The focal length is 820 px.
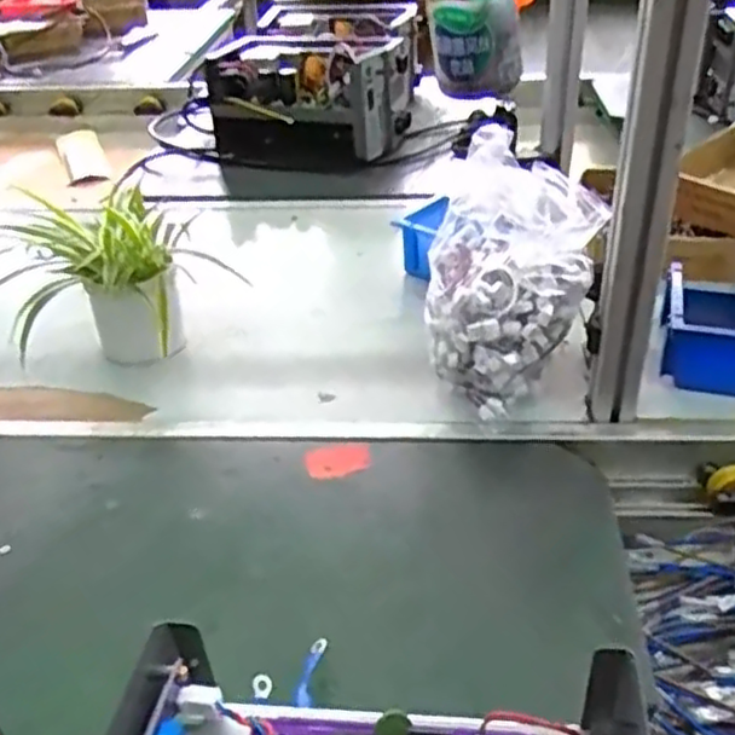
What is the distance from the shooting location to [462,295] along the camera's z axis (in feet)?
2.437

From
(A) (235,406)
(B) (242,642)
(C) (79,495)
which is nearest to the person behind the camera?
(B) (242,642)

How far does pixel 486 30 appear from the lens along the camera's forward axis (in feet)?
1.720

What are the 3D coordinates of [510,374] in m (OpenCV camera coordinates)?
(0.132, 0.006, 0.756)

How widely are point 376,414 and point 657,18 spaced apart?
433mm

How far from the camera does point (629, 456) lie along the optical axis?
0.755 meters

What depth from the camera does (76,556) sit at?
667 millimetres

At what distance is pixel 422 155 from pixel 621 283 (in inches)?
26.28

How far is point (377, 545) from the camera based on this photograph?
26.74 inches

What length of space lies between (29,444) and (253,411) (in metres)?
0.214

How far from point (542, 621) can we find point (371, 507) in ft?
0.581

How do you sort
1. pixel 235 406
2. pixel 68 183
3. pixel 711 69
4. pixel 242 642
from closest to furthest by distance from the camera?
pixel 242 642
pixel 235 406
pixel 711 69
pixel 68 183

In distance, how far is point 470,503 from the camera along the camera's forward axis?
70.1 cm

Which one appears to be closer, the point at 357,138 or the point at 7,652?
the point at 7,652

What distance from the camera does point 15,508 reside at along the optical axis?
719mm

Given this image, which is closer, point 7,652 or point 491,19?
point 491,19

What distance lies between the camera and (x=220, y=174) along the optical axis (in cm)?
134.8

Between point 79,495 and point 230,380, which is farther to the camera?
point 230,380

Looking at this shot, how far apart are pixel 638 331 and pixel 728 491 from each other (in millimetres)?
159

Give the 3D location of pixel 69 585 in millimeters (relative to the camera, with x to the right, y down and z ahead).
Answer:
(-231, 169, 646)

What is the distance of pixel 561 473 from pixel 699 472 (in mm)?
148

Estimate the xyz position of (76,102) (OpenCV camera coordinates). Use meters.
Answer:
(-0.605, -0.553, 1.706)

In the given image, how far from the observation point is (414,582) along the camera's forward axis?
651 millimetres
